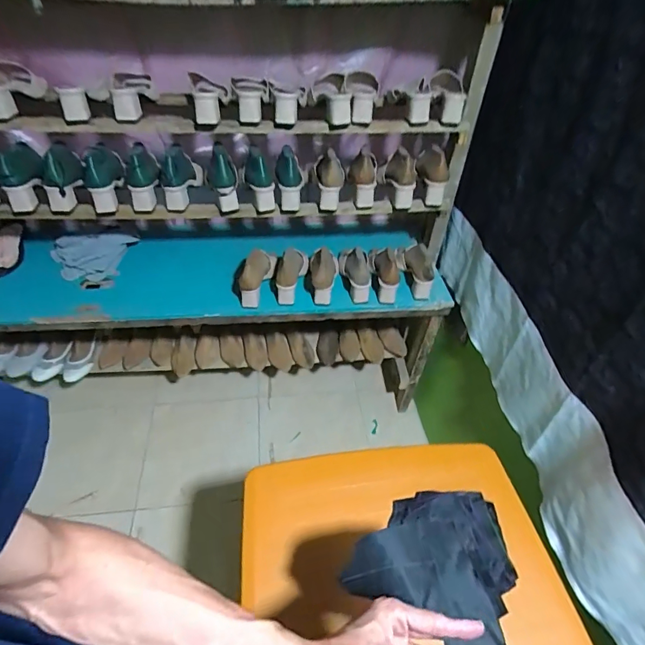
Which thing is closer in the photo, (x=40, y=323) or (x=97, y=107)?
(x=97, y=107)

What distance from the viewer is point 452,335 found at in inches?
58.43

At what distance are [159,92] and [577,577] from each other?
1.35 meters

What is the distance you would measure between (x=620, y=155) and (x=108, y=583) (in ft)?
2.79

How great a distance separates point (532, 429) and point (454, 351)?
596mm

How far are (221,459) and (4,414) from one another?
1416 millimetres

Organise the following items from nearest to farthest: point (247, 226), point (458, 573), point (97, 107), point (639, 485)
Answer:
point (458, 573) → point (639, 485) → point (97, 107) → point (247, 226)

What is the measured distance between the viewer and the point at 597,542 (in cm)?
67.8

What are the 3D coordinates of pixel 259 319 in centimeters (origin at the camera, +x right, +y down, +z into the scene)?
(-18.1, -0.9, 121.4)

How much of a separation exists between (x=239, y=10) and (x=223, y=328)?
3.279 feet

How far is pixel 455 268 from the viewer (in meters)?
1.35

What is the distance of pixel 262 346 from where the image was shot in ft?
5.22

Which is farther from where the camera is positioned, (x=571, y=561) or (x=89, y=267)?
(x=89, y=267)

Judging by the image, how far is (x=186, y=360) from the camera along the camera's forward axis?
1.57 meters

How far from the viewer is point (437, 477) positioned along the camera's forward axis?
0.74 m

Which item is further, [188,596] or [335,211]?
[335,211]

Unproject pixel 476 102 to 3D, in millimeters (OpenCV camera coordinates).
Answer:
(402, -572, 1101)

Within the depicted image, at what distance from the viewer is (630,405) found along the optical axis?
2.101 ft

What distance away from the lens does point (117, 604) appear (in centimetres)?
34.0

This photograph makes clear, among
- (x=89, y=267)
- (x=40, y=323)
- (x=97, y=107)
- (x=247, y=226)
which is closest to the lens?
(x=97, y=107)

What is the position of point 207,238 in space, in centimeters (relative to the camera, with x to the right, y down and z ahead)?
(-39.6, -28.8, 145.8)

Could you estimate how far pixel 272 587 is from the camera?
62.0cm

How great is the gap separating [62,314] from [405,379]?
3.680 ft
